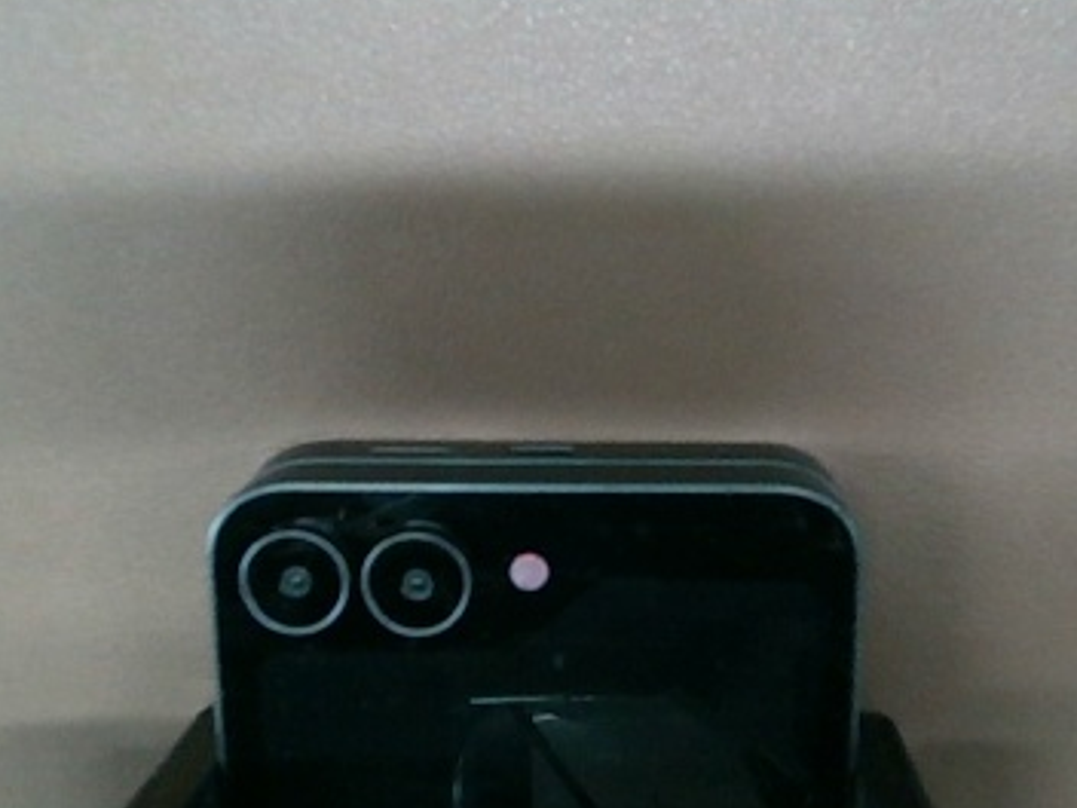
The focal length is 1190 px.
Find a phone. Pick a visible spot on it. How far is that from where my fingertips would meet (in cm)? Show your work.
Where the fingertips would meet: at (547, 758), depth: about 16.4 cm
Phone: at (540, 680), depth: about 13.0 cm
Forward = object depth - fingertip depth = 13.0 - 16.4 = -3.4 cm
Right of the fingertips: about 0.1 cm
Down from the fingertips: about -2.1 cm
Straight-line distance = sqrt(forward^2 + right^2 + down^2) = sqrt((-3.4)^2 + 0.1^2 + (-2.1)^2) = 4.0 cm
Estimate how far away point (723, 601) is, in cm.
12.9
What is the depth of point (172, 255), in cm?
13.6
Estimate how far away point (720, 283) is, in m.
0.136
